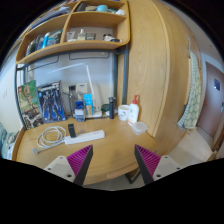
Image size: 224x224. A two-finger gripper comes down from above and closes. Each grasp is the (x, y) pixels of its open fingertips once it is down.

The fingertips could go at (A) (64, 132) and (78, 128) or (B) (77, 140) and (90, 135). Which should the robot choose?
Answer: A

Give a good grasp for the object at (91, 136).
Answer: [[66, 133], [77, 128]]

